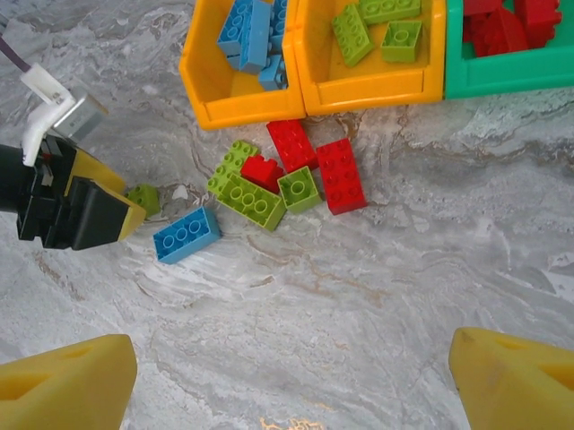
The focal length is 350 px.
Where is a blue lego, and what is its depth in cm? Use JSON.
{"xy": [195, 230], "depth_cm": 35.0}
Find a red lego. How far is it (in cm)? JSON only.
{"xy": [339, 174], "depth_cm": 31.0}
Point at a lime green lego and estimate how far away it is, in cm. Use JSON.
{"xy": [262, 206], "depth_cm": 33.3}
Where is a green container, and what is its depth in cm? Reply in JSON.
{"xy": [544, 67], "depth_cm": 25.8}
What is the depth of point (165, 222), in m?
0.389
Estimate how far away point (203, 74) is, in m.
0.367
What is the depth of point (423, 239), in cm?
28.6
